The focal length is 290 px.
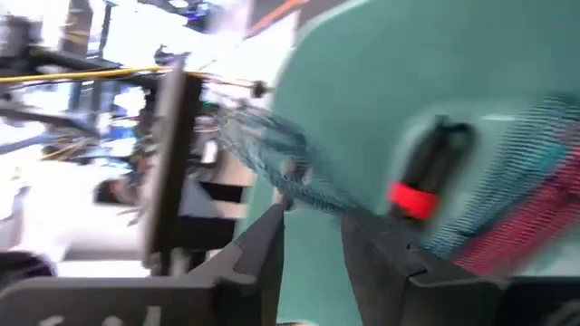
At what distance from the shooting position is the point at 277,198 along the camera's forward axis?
0.21m

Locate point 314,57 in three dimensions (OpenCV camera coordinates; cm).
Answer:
(1.5, -6.5, 17.7)

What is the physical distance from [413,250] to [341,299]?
6.21 inches

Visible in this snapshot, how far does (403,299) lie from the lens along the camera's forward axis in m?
0.06

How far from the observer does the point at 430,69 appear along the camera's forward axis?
160 millimetres

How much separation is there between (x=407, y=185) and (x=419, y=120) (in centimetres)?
4.8

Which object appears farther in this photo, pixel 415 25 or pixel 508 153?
pixel 508 153

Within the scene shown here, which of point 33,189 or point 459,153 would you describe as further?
point 33,189

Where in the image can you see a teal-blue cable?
(267,155)

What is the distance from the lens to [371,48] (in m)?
0.16

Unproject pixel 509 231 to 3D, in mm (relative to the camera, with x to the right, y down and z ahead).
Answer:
(119, 36, 157)

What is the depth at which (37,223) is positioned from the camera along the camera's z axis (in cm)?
380.5

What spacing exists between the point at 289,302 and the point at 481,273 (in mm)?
118

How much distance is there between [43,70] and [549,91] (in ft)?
3.53

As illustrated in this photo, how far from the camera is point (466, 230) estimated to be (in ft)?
0.57

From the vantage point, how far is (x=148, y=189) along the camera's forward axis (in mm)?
634

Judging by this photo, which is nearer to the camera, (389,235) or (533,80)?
(389,235)

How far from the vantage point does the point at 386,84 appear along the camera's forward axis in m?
0.19
